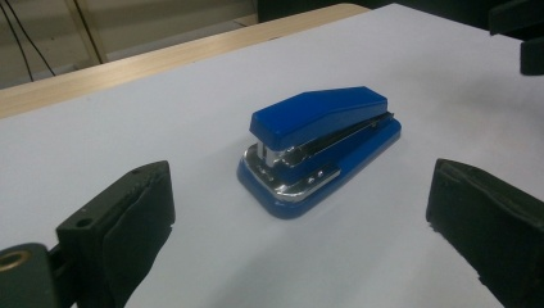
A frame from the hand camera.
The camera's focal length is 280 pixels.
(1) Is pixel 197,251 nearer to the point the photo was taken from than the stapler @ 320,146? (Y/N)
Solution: Y
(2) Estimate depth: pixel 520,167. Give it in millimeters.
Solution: about 210 millimeters
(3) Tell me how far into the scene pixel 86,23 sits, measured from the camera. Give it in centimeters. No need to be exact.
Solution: about 113 centimeters
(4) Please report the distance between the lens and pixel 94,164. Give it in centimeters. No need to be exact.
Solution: about 20 centimeters
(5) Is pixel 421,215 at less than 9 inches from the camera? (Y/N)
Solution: Y
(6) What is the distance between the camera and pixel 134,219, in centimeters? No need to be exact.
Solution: about 7 centimeters
